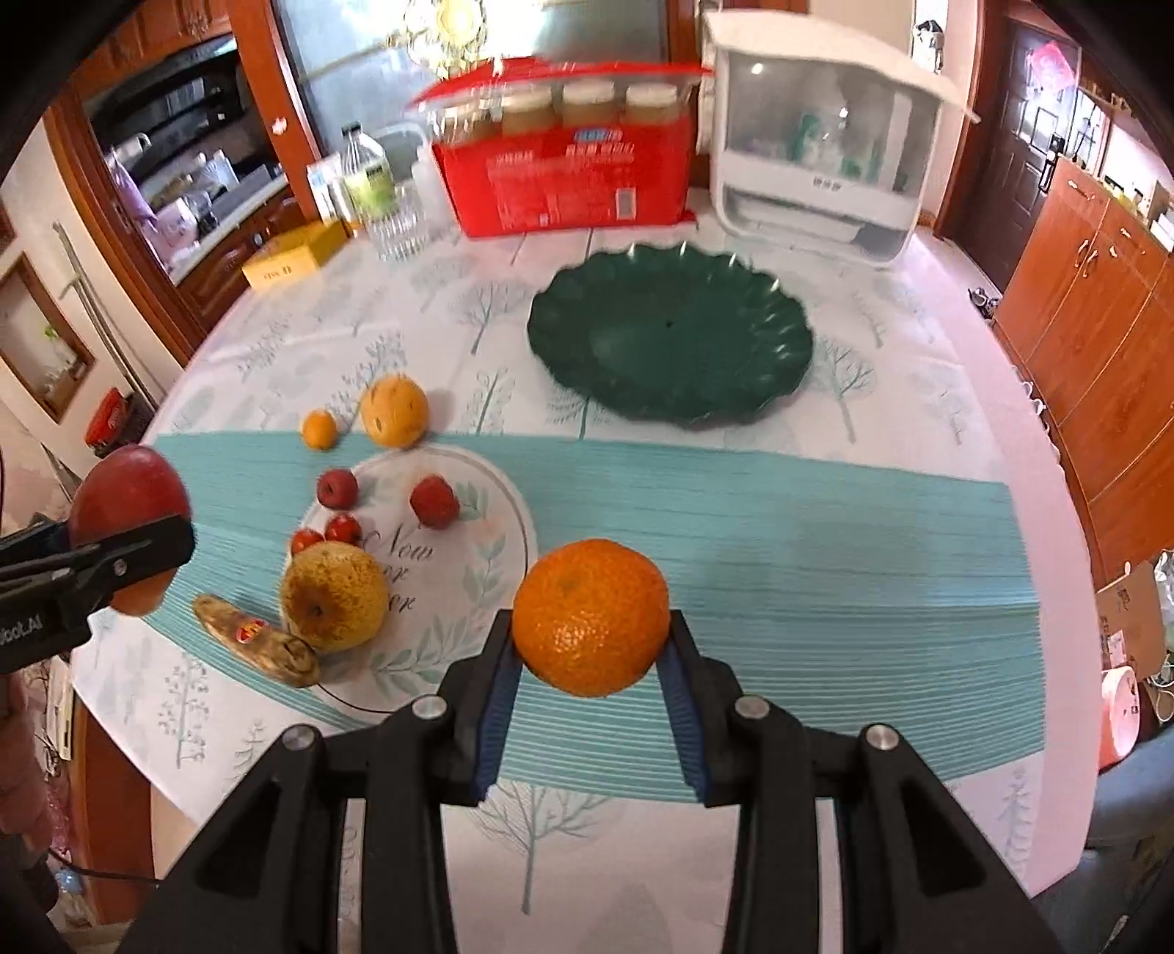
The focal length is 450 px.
Input: If the mandarin at column 591, row 617's image x-coordinate (increasing rightward) were mistakenly reported using the spotted banana's, would the value be too small or too large?
(A) too large (B) too small
Output: (B)
Input: Suppose the spotted banana gets nudged to the left in the picture; would it end up more centred?
(A) no (B) yes
Output: (A)
Input: If the spotted banana and the mandarin at column 591, row 617 swapped places, would the spotted banana look smaller to the camera afterward?
(A) yes (B) no
Output: (B)
Input: Which half, bottom or top, does the yellow pear occupy after the frame is given a three-quarter turn anticlockwise?
(A) bottom (B) top
Output: (B)
Input: Is a small rightward camera yaw a good way to centre the yellow pear?
(A) no (B) yes
Output: (A)
